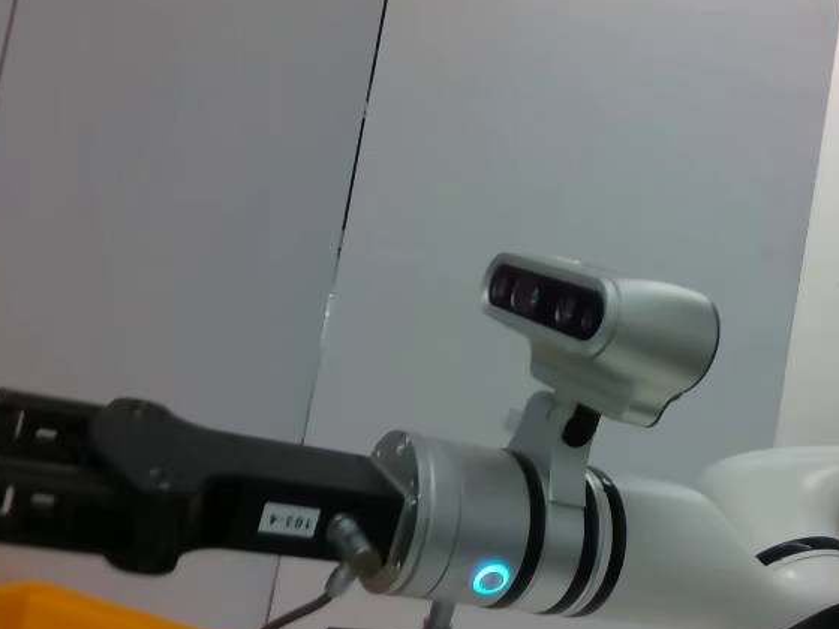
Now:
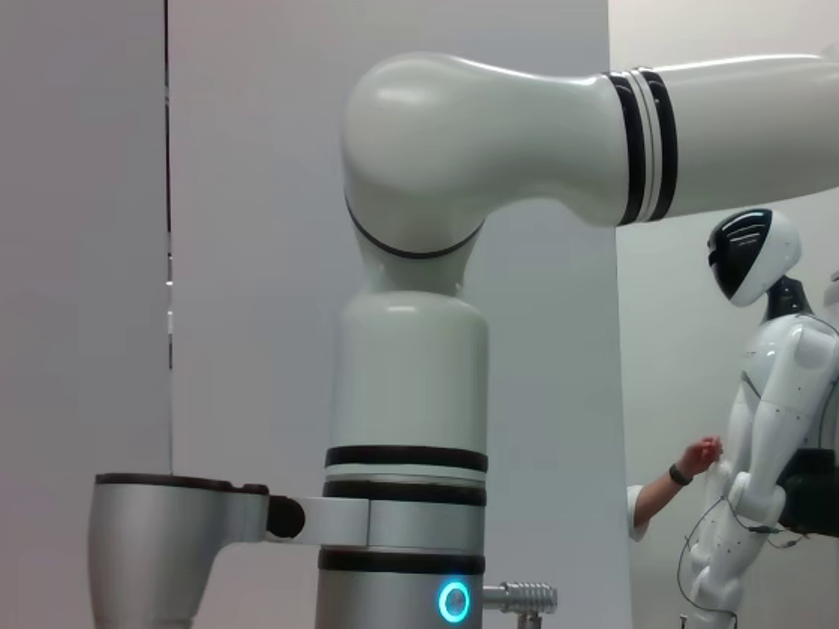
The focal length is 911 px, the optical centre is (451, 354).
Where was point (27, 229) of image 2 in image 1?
[216, 192]
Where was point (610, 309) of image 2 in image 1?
[773, 379]
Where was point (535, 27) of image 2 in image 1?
[751, 80]
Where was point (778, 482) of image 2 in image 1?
out of view
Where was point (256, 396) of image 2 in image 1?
[396, 393]
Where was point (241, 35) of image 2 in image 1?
[453, 40]
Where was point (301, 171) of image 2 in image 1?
[484, 183]
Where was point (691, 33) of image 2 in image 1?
out of view
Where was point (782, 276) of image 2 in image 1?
out of view
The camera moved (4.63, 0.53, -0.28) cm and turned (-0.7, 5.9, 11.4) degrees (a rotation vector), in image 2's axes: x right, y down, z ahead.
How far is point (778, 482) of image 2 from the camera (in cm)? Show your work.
In image 1: out of view, so can't triangulate
Depth by eye ≈ 184.9 cm
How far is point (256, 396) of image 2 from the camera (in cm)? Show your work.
In image 1: (396, 393)
Lens distortion: small
Corrected for the turn = (396, 393) rotated by (0.7, -5.9, -11.4) degrees = (309, 402)
Parallax in x = 309 - 256 = 53 px
Pixels from centre = 309 - 451 = -142 px
Depth = (focal length * move right - pixels from centre * move ahead) / parallax = (911 * 4.63 - (-142) * (-0.28)) / 53 = (4217.93 - 39.76) / 53 = 4178.17 / 53 = 78.8 cm
